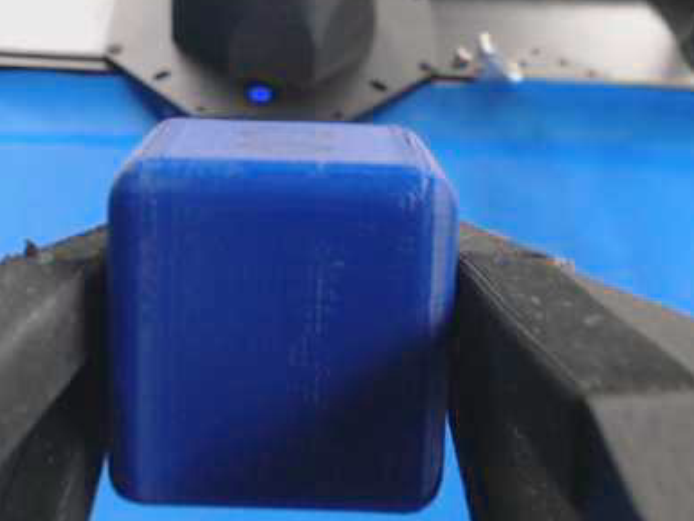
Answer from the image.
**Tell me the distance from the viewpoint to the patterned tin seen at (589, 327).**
No patterned tin in view, so I can't say.

**Camera distance of pixel (660, 433)?**
Maybe 0.087 meters.

**What margin of depth does pixel (651, 244) have over pixel (282, 464)?**
Looks like 0.488 meters.

**Point to a blue block.**
(282, 318)

